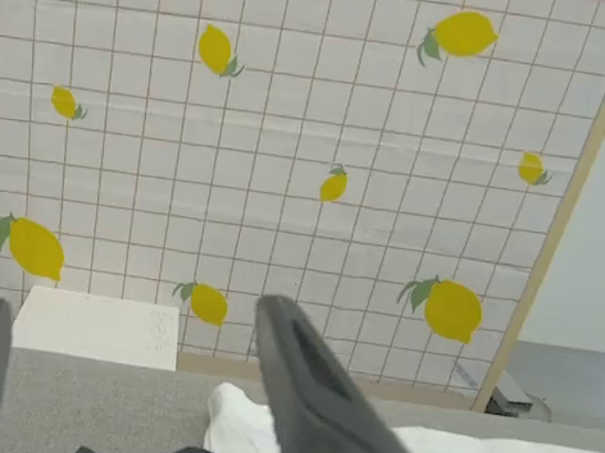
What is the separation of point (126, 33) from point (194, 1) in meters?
0.088

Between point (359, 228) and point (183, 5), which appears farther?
point (359, 228)

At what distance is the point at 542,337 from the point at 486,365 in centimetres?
27.5

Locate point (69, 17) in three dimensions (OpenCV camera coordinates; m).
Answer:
(-0.276, -0.259, 0.733)

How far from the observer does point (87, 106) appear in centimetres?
77.6

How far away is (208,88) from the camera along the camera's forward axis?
0.797 meters

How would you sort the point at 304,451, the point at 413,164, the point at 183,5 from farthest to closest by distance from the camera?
the point at 413,164 → the point at 183,5 → the point at 304,451

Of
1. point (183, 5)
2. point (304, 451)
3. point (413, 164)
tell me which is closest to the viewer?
point (304, 451)

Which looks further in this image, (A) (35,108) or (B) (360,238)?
(B) (360,238)

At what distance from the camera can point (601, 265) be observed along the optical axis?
1.202 meters

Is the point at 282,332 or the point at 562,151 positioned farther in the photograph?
the point at 562,151

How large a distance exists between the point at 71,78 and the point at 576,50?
1.964 ft

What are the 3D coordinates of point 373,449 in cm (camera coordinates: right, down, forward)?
(0.8, 2.7, 7.8)

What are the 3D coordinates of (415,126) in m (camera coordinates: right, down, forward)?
(0.132, -0.124, 0.860)

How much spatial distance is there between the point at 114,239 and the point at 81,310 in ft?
0.364

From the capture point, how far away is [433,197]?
90.0 cm

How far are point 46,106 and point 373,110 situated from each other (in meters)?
0.410

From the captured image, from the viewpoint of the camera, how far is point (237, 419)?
341mm

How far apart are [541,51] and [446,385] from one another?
474mm

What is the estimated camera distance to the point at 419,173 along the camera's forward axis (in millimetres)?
883

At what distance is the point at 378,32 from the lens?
2.662 ft

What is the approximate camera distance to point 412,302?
37.52 inches

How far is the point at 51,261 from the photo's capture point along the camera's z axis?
845mm
